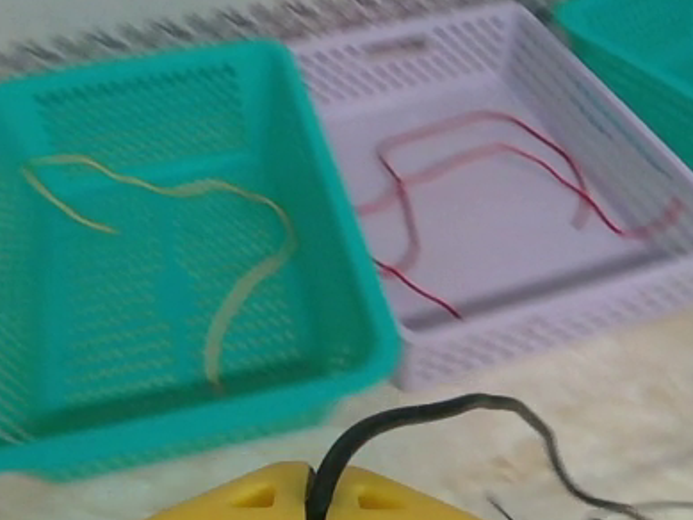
Hey, which is nearer the camera, the spot at pixel (47, 72) or the spot at pixel (667, 449)? the spot at pixel (667, 449)
Hey, which is nearer the camera, the spot at pixel (419, 116) or the spot at pixel (506, 358)? the spot at pixel (506, 358)
Hey, which is nearer the camera, the spot at pixel (134, 273) or the spot at pixel (405, 383)? the spot at pixel (405, 383)
Compute the depth of the spot at pixel (45, 394) in camera coordinates. about 47.6 centimeters
